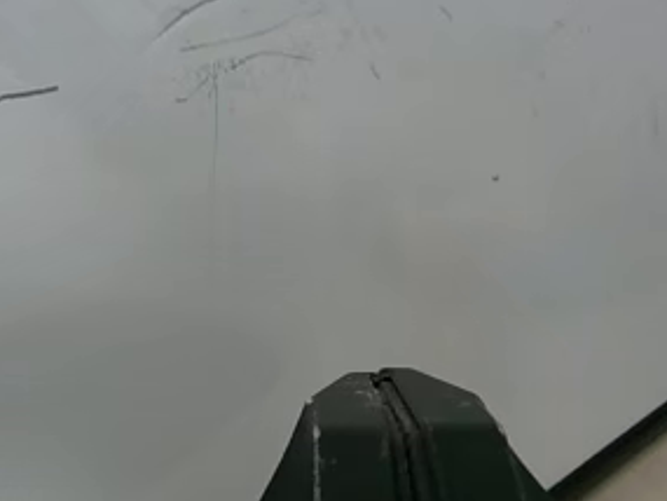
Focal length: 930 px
The distance from the camera to point (590,64) comes out to 14.8 cm.
The depth of point (352,256) is 12.2 cm.
The actual distance between point (289,78) and point (279,307) is close to 2.8 cm.
From the look of it, point (108,389) is 10.2 cm from the camera.
Point (284,312) and point (352,256) are 1.3 cm apart.
Looking at point (3,115) and point (279,307), the camera sits closer to point (3,115).
